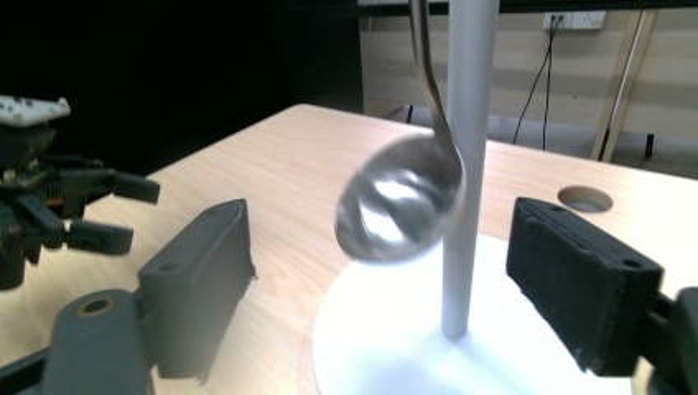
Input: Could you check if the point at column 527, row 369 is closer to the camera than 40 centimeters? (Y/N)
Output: Y
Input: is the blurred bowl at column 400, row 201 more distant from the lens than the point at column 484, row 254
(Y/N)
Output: N
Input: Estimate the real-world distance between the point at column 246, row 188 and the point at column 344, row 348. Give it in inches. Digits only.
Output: 11.7
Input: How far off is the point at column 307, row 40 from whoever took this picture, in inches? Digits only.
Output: 55.5
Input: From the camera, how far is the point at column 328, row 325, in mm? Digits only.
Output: 274
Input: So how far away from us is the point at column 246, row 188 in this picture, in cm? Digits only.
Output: 49.0
